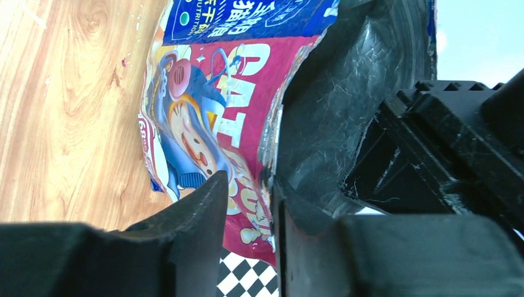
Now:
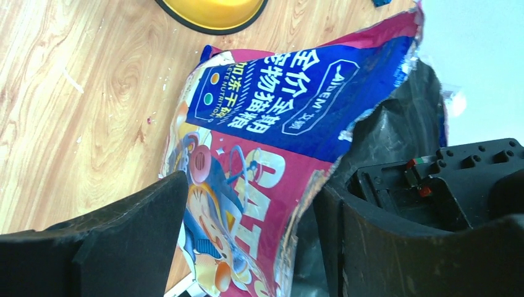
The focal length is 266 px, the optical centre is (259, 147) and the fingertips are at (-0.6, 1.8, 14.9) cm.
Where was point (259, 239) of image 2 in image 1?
[243, 125]
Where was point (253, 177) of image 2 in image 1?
[236, 71]
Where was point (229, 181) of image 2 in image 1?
[211, 82]
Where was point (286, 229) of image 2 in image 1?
[272, 105]
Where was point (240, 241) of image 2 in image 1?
[222, 135]
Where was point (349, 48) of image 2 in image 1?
out of view
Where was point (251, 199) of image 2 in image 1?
[235, 90]
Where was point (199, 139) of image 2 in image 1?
[177, 55]
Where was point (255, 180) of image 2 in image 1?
[239, 72]
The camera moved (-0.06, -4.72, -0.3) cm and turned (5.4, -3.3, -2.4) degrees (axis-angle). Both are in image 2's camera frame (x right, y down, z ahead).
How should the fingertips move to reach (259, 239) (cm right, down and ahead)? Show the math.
Match in image 1: (243, 125)
Lens distortion: small
Without the rotation = (243, 125) rotated by (-5.4, 3.3, 2.4) degrees = (259, 150)
Shift in y = 150 - 239 = -89 px
Pixels from centre = 150 - 147 = 3 px
Depth = (focal length × move down - pixels from centre × move ahead) / shift = (266 × (-4.72) - 3 × (-0.3)) / (-89) = (-1255.52 - (-0.9)) / (-89) = -1254.62 / (-89) = 14.1 cm
Right of the camera = (x - centre x) × depth / focal length = (259 - 259) × 14.1 / 266 = 0.0 cm
Down from the camera = (y - centre y) × depth / focal length = (239 - 147) × 14.1 / 266 = 4.9 cm
From the fingertips = (right, down, depth) - fingertips = (0.0, 4.9, 14.1) - (-0.6, 1.8, 14.9) = (0.6, 3.1, -0.8) cm
Between the fingers? maybe
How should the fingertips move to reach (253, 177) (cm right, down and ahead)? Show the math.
Match in image 1: (236, 71)
Lens distortion: small
Without the rotation = (236, 71) rotated by (-5.4, 3.3, 2.4) degrees = (254, 97)
Shift in y = 97 - 177 = -80 px
Pixels from centre = 97 - 147 = -50 px
Depth = (focal length × move down - pixels from centre × move ahead) / shift = (266 × (-4.72) - (-50) × (-0.3)) / (-80) = (-1255.52 - 15) / (-80) = -1270.52 / (-80) = 15.9 cm
Right of the camera = (x - centre x) × depth / focal length = (253 - 259) × 15.9 / 266 = -0.4 cm
Down from the camera = (y - centre y) × depth / focal length = (177 - 147) × 15.9 / 266 = 1.8 cm
From the fingertips = (right, down, depth) - fingertips = (-0.4, 1.8, 15.9) - (-0.6, 1.8, 14.9) = (0.2, 0.0, 1.0) cm
Between the fingers? maybe
